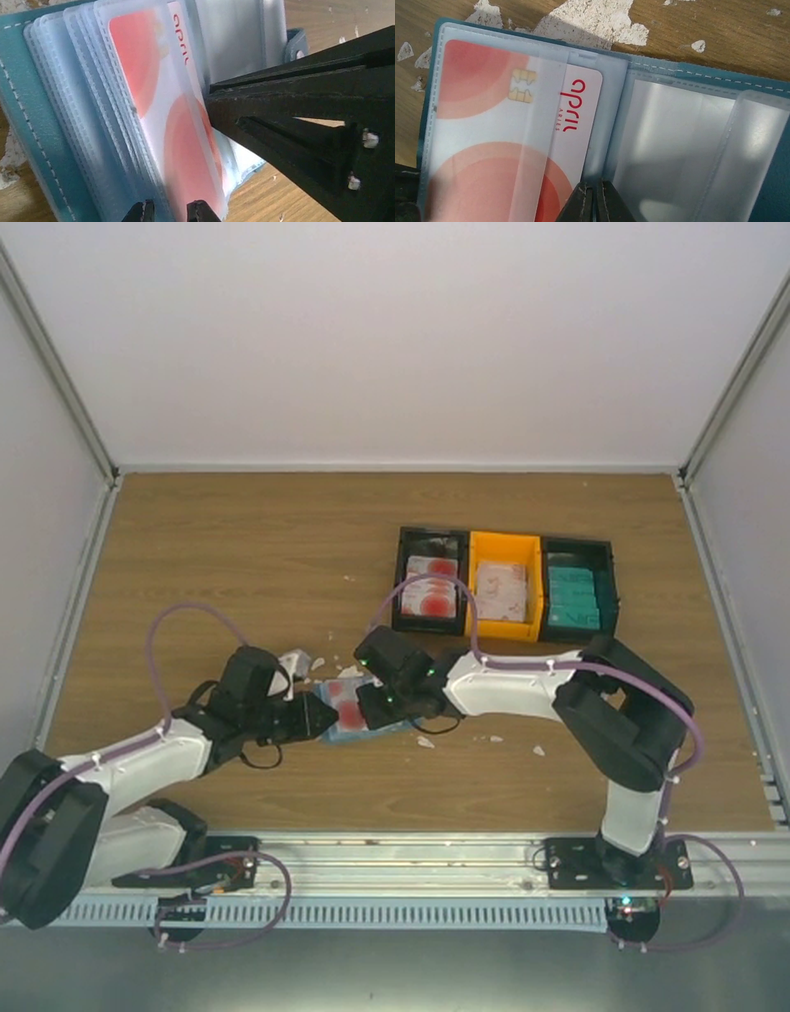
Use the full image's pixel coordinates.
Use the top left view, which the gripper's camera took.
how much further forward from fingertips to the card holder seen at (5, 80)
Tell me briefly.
0.9 centimetres from the fingertips.

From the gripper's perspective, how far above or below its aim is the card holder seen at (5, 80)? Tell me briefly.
Shift 4.2 centimetres up to line up.

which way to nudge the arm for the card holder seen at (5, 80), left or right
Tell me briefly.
Should be left.

